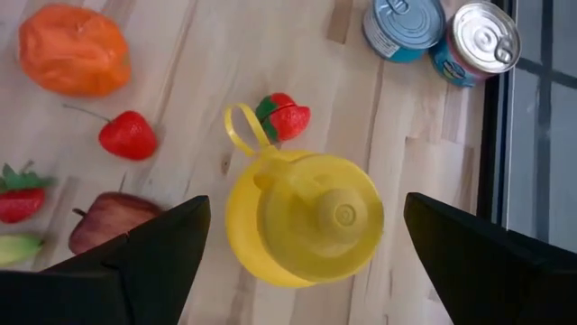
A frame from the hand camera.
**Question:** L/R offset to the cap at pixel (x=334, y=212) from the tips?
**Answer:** 0.4 cm to the right

